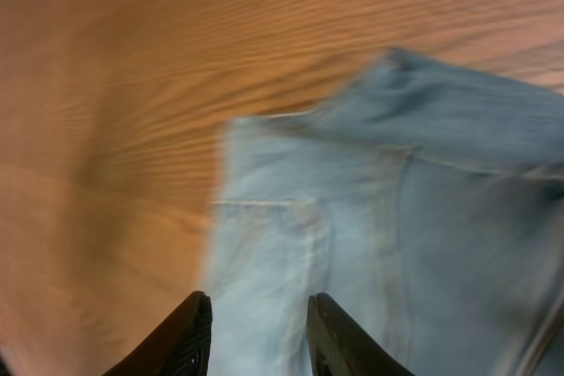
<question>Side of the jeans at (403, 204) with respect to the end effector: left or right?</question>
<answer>right</answer>
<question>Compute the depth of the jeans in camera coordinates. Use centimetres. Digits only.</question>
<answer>17.5</answer>
